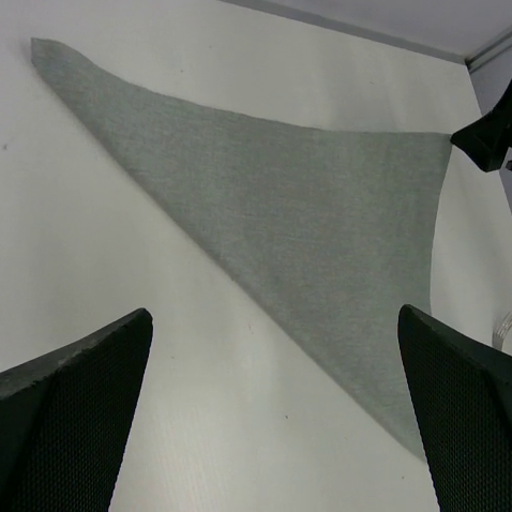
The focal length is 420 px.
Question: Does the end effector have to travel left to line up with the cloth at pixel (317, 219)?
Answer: No.

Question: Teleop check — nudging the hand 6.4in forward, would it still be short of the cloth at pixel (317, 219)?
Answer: Yes.

